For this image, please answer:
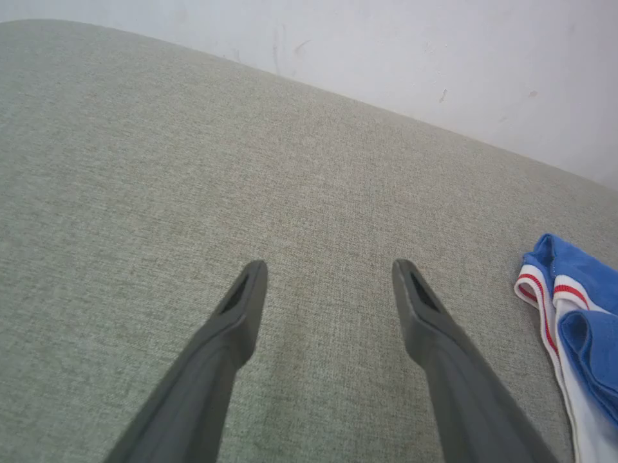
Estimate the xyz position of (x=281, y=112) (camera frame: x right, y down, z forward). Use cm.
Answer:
(-2.5, -10.9, 29.1)

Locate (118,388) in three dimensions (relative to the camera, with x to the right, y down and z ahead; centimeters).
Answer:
(-7.3, 6.1, 13.0)

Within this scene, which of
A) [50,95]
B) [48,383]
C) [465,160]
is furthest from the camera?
[465,160]

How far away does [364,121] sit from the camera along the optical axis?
0.316 m

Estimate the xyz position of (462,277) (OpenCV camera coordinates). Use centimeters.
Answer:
(9.5, 2.9, 18.9)

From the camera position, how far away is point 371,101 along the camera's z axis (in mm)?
508

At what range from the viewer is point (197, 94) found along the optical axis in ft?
0.931

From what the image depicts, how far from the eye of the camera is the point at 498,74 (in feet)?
1.422

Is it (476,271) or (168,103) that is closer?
(476,271)

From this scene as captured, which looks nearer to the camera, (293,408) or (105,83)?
(293,408)

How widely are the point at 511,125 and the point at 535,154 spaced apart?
0.078m

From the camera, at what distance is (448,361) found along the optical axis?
66mm

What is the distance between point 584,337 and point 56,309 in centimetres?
25.9

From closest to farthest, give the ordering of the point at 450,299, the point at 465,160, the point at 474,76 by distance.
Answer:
the point at 450,299, the point at 465,160, the point at 474,76

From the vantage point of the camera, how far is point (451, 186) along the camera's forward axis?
0.258m

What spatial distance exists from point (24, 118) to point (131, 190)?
10.8 centimetres

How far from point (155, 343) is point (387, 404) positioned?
4.08 inches

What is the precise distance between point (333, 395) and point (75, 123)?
9.35 inches

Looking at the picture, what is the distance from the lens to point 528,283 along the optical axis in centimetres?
17.8

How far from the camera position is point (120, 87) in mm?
268

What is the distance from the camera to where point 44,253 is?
6.20 inches

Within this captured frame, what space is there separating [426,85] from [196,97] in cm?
35.4

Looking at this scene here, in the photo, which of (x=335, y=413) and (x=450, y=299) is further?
(x=450, y=299)
